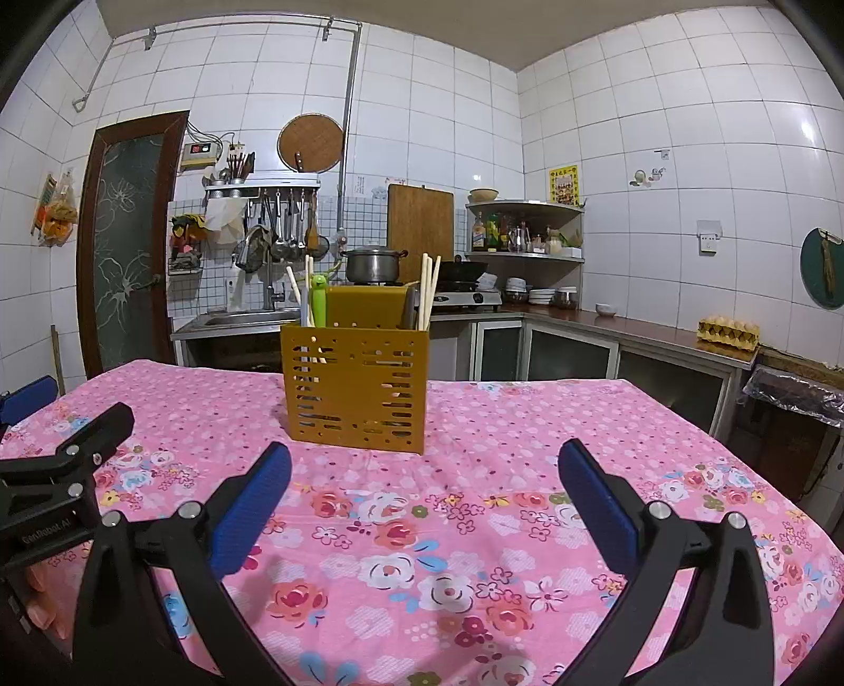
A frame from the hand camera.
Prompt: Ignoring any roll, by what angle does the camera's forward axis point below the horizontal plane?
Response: 14°.

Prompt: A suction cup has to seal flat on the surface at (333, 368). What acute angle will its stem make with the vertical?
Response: 87°.

